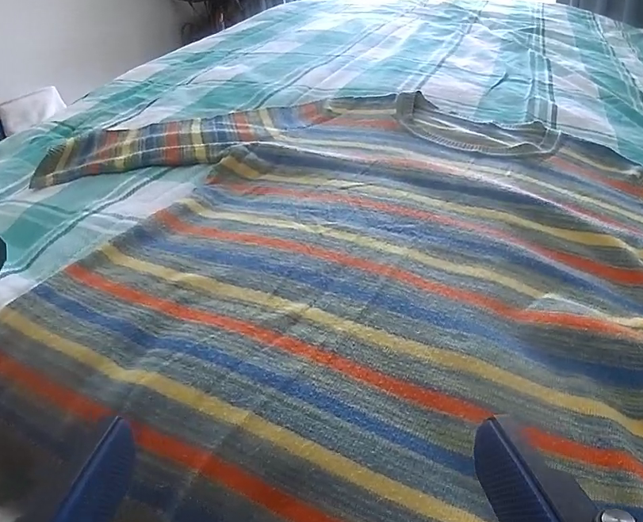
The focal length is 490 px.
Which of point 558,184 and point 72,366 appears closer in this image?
point 72,366

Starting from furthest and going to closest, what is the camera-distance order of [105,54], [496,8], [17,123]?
[105,54], [17,123], [496,8]

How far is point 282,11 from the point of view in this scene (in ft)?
3.72

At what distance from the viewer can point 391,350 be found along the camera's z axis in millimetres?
237

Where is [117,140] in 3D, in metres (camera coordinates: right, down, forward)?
(-0.238, -0.145, 0.530)

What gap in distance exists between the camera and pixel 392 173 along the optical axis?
404mm

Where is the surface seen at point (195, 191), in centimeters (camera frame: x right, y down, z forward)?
(-10.3, -5.8, 39.1)

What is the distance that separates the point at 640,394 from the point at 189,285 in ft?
0.85

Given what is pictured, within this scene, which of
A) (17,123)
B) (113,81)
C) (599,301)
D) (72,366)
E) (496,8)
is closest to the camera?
(72,366)

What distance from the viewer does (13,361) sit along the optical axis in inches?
9.08

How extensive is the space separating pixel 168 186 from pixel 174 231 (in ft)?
0.33

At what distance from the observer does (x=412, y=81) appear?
613 mm

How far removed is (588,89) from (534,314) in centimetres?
56.0

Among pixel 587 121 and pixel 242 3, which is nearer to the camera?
pixel 587 121

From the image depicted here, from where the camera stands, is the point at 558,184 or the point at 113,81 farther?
the point at 113,81

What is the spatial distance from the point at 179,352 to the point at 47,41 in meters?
2.11

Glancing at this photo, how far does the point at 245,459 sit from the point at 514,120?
47.0 cm

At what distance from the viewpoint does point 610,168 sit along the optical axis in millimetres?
415

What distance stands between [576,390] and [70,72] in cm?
230.3

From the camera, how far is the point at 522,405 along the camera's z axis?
0.21m

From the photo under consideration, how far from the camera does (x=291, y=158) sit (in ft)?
1.44

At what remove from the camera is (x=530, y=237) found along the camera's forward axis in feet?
1.05

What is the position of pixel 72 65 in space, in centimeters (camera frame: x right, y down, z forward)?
(-111.8, -91.1, 189.2)
